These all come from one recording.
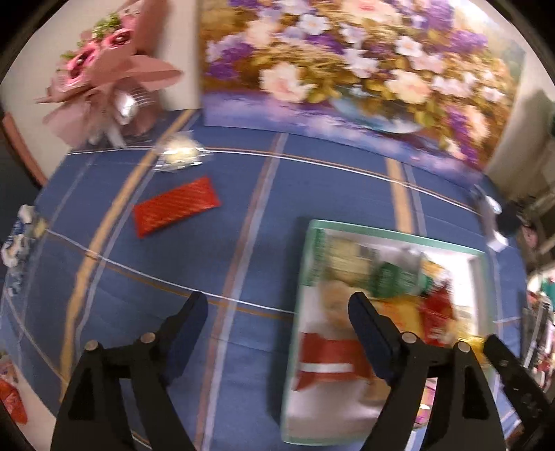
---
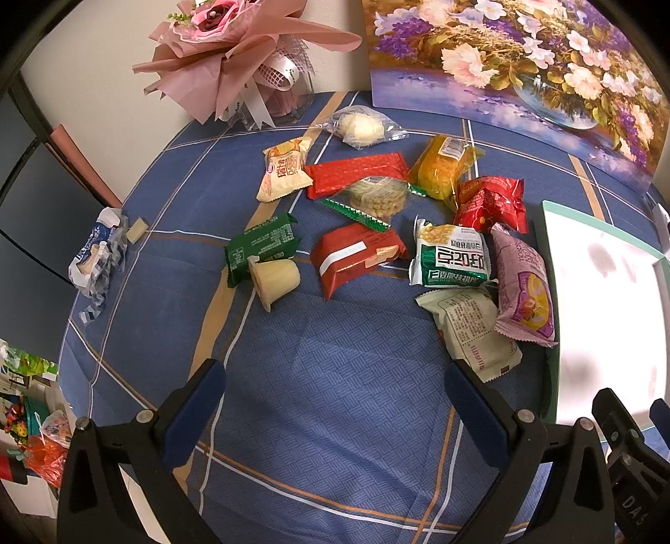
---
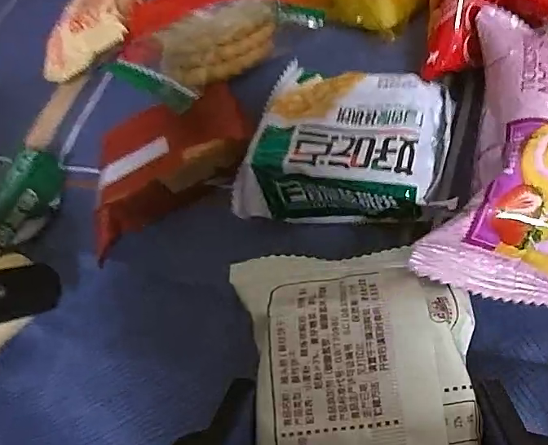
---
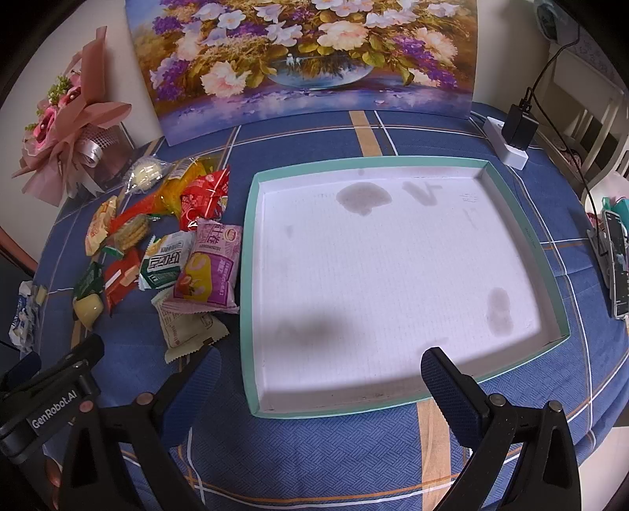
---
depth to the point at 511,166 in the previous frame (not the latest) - 0.12 m
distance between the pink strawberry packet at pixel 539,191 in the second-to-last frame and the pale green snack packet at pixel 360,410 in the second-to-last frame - 0.07 m
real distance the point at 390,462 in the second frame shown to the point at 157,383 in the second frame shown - 0.24 m
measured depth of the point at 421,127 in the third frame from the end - 0.31 m
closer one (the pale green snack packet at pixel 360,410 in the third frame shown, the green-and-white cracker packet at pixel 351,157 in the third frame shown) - The pale green snack packet
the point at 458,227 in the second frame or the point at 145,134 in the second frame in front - The point at 458,227 in the second frame
